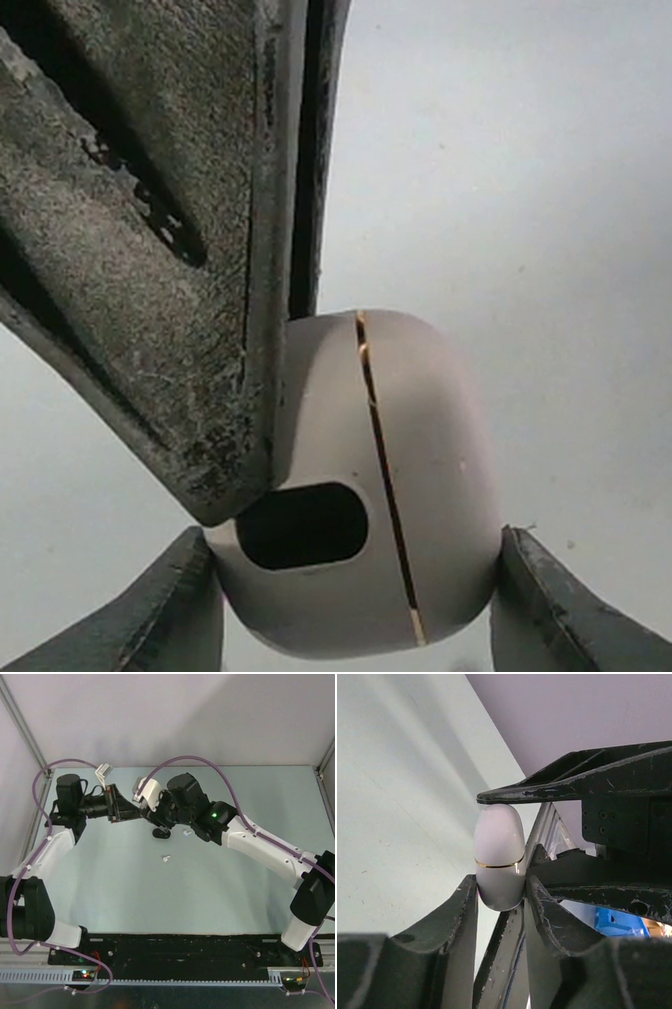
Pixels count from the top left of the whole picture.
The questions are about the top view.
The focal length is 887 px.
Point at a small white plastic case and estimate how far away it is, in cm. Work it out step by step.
Pixel: (371, 483)
Edge pixels: (300, 319), (388, 653)
Size in the image = √((388 − 300)² + (653 − 319)²) = 345 px
True size ≈ 5.1 cm
Depth = focal length × true size ÷ size in the image = 887 × 5.1 ÷ 345 = 13.1 cm
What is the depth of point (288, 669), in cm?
39.0
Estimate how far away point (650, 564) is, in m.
0.46
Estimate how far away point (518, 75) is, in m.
0.48
